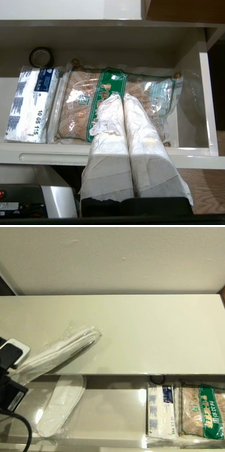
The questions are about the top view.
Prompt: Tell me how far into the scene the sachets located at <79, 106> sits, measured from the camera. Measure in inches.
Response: About 18.3 in from the camera.

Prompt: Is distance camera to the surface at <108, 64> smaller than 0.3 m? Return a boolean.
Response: false

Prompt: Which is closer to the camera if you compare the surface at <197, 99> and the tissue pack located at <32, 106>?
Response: The surface at <197, 99> is closest.

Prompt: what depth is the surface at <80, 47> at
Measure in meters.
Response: Roughly 0.519 m.

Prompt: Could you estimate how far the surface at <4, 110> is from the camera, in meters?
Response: Roughly 0.499 m.

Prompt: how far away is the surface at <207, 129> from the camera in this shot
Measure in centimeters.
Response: About 35.7 cm from the camera.

